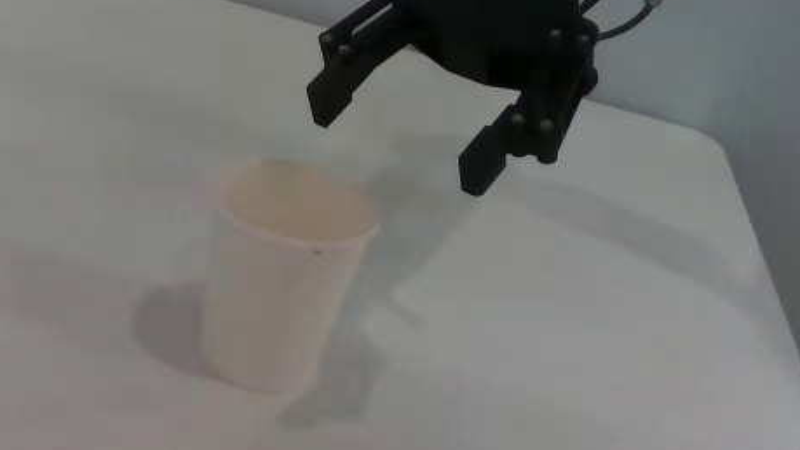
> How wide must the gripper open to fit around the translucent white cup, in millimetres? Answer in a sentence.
It measures about 59 millimeters.
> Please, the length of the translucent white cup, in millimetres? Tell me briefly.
Roughly 98 millimeters at its longest.
